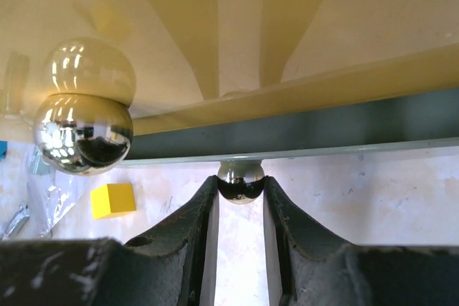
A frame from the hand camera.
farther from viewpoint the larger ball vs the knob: knob
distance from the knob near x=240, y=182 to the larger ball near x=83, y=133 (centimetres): 7.0
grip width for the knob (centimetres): 2.1
